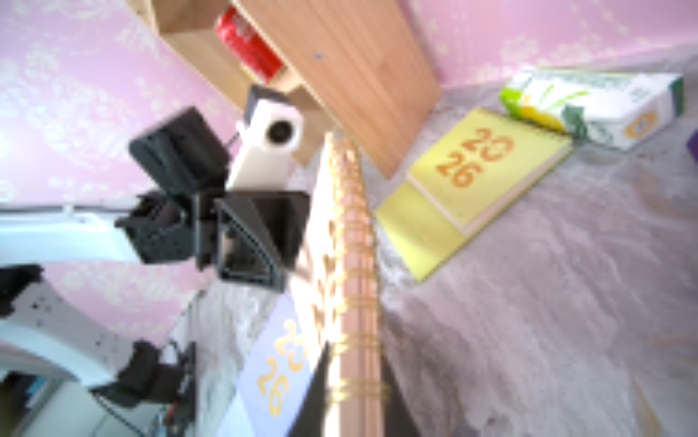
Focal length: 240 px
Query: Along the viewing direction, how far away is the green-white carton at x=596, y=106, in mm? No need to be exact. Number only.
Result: 215
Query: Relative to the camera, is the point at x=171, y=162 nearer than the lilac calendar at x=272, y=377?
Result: Yes
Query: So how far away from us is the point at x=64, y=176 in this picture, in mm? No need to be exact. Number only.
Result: 579
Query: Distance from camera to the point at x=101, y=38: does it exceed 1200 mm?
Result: No
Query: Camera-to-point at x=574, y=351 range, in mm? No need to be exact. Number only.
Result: 180
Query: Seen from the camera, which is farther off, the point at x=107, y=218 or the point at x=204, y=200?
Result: point at x=107, y=218
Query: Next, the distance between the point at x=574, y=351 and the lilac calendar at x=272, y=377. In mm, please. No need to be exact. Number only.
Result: 296
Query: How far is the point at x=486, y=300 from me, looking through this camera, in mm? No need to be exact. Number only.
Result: 235
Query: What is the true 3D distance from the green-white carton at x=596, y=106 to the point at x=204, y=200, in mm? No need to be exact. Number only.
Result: 345
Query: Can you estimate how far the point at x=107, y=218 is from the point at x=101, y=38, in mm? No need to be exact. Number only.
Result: 562
